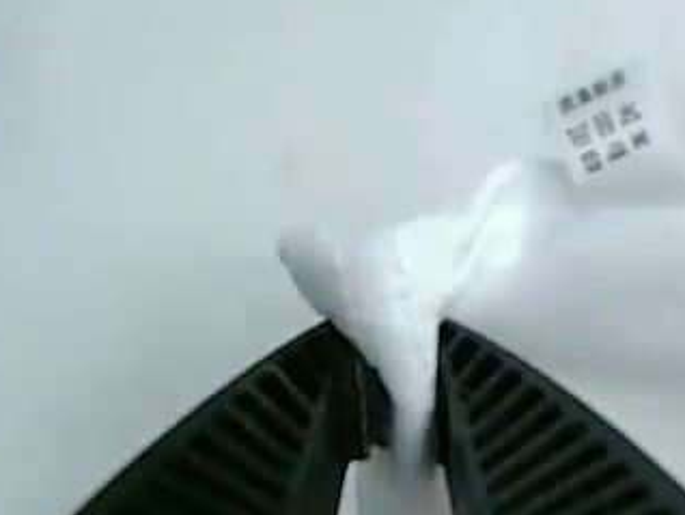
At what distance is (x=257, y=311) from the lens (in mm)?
397

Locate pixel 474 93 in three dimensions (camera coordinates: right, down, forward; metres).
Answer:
(0.056, -0.069, 0.403)

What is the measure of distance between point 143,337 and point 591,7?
23.2 cm

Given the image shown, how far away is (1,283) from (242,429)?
38.0cm

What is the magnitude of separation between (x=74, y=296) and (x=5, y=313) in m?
0.035

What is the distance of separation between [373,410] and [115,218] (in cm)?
34.0

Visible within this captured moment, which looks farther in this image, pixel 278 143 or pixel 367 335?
pixel 278 143

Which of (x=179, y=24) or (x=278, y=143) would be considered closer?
(x=278, y=143)

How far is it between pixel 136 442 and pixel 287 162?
129mm

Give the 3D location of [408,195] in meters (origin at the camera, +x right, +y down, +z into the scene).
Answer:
(0.026, -0.025, 0.393)

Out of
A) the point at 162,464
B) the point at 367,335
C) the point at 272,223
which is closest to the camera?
the point at 162,464

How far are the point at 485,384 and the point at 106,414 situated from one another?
1.019 feet

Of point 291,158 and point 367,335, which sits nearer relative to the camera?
point 367,335

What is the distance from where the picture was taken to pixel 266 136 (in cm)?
43.9

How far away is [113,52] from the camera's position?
1.662 feet

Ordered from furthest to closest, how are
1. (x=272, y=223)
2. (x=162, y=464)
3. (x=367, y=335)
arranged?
(x=272, y=223) > (x=367, y=335) > (x=162, y=464)

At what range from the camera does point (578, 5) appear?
40.3 centimetres

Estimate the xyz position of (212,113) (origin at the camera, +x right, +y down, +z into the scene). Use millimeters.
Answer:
(-60, -67, 459)

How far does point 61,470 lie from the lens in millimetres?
400

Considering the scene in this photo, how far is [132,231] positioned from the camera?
444mm

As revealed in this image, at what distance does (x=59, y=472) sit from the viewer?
15.76 inches

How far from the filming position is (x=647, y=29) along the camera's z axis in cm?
38.3

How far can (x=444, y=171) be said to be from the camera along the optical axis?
15.42 inches
